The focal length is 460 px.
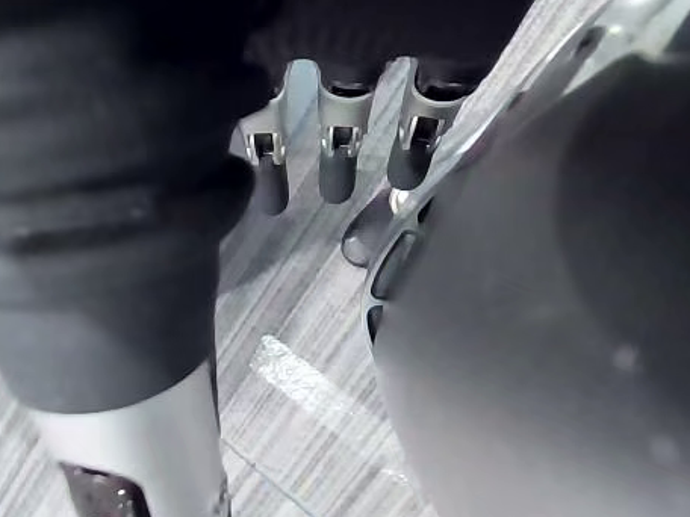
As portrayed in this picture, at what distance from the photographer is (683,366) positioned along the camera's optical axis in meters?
0.109

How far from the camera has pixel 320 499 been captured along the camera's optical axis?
0.652 m

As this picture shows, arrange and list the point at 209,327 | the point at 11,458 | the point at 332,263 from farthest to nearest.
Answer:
the point at 11,458, the point at 332,263, the point at 209,327

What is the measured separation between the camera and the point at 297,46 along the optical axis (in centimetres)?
7.5

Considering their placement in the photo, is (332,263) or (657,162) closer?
(657,162)

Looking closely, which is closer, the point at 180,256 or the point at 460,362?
the point at 180,256

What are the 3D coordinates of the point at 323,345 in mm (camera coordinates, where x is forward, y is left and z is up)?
(638, 31, -120)

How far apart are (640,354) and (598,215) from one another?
40mm

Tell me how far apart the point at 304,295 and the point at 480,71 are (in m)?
0.549

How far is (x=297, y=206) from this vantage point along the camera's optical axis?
2.076 ft

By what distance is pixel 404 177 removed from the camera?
18.8 centimetres

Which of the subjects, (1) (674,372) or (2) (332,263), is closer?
(1) (674,372)

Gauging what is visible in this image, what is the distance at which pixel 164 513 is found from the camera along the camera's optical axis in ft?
0.228

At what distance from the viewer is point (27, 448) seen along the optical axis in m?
0.742

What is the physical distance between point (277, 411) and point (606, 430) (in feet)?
1.922

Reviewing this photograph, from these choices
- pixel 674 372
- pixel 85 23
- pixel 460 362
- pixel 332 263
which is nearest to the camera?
pixel 85 23

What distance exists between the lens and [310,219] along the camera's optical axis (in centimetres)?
63.0

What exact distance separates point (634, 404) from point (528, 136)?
0.311ft

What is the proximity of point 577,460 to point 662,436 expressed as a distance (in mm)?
23

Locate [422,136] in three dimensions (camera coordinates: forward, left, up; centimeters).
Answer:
(16.6, -2.7, 4.4)

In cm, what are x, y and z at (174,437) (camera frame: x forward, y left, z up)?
(6.7, 2.5, -2.6)

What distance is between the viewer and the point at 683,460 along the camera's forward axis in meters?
0.106
